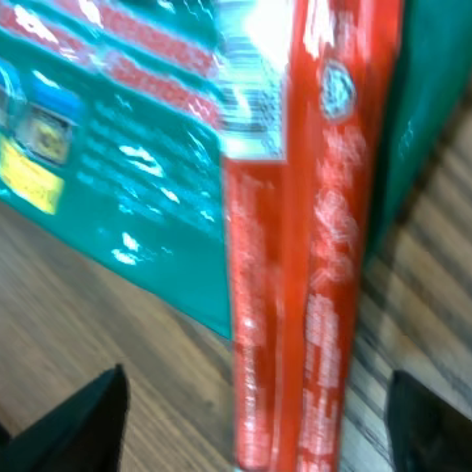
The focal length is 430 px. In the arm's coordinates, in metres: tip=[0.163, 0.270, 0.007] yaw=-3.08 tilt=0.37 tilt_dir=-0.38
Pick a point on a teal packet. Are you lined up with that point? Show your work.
Teal packet: pixel (60, 97)
Spot straight below the gripper: (257, 389)
Gap right in the picture ≈ -0.058 m
Gap up in the picture ≈ 0.063 m
Picture right, in the arm's axes = (cos(yaw), sin(yaw)) = (cos(-3.08), sin(-3.08)) = (-0.998, -0.062)
Picture up, in the arm's axes = (-sin(yaw), cos(yaw)) = (0.062, -0.998)
Move = gap right × picture right + gap up × picture up = -0.058 × (-0.998, -0.062) + 0.063 × (0.062, -0.998) = (0.062, -0.059) m
Target = tip + move = (0.163, 0.270) + (0.062, -0.059) = (0.225, 0.211) m
Distance to move = √(0.062² + (-0.059)²) = 0.086 m
Lined up (within 0.02 m)? 0.086 ≥ 0.02, so no
